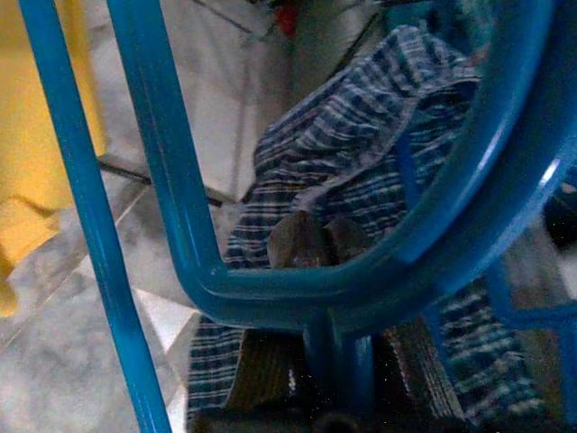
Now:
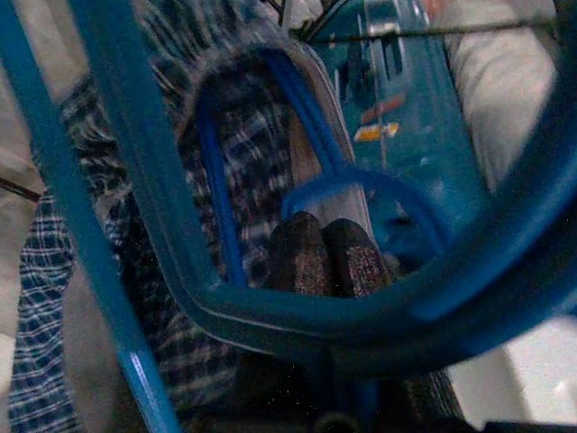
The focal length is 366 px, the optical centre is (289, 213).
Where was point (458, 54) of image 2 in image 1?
out of view
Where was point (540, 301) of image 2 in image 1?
on the gripper
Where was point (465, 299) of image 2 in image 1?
on the gripper
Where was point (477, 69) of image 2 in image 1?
out of view
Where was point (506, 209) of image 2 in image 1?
on the gripper
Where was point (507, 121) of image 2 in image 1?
out of view
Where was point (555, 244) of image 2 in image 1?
on the gripper
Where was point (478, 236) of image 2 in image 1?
on the gripper
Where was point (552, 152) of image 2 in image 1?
on the gripper
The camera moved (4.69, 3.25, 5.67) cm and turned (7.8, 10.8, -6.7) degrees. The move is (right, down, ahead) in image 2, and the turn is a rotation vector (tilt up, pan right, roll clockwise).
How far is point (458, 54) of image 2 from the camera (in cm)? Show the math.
Match in image 1: out of view, so can't triangulate
Depth ≈ 68.5 cm
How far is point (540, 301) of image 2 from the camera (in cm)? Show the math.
Match in image 1: it moves with the camera, so can't triangulate
Depth ≈ 6.2 cm
